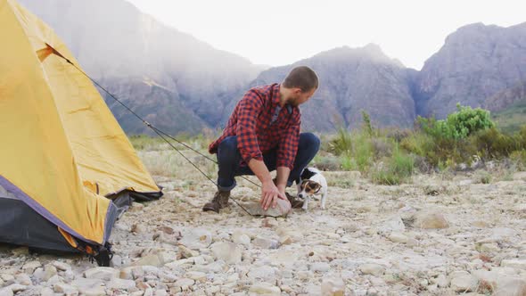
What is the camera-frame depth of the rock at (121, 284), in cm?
182.2
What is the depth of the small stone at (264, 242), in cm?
252.7
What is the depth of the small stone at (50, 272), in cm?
193.3
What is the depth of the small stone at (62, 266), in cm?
202.0
